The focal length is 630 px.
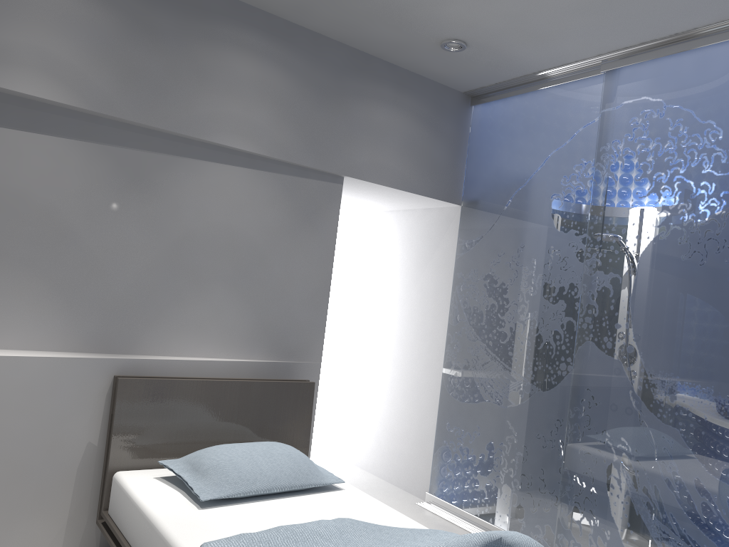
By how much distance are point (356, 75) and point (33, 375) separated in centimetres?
233

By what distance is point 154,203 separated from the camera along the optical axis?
310 centimetres

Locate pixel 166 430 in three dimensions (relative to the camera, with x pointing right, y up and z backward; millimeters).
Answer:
(-924, -731, -2941)

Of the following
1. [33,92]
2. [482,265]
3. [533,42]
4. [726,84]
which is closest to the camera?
[33,92]

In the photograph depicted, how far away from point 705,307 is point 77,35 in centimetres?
305

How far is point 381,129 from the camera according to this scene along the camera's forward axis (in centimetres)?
384

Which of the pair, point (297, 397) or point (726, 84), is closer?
point (726, 84)

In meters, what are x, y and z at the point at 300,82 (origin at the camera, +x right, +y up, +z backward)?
(-0.35, 1.05, -3.49)

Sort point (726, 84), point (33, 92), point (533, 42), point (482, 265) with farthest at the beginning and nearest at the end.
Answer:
point (482, 265) > point (533, 42) > point (726, 84) > point (33, 92)

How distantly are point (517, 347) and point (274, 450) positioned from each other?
1608 mm

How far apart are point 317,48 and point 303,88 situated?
0.25 m

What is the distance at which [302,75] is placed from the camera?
349cm

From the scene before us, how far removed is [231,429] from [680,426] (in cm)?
211

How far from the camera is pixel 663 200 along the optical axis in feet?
10.0

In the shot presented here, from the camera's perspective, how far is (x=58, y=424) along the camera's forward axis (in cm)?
274

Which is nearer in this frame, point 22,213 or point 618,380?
point 22,213

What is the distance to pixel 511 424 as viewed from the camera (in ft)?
12.1

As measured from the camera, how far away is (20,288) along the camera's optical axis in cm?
278

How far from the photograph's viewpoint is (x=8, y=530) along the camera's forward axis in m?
2.63

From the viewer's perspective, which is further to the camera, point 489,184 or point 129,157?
point 489,184

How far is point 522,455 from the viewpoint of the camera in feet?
11.8

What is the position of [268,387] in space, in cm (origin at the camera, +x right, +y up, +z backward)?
(-49, -59, -325)

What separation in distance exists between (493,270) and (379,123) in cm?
115
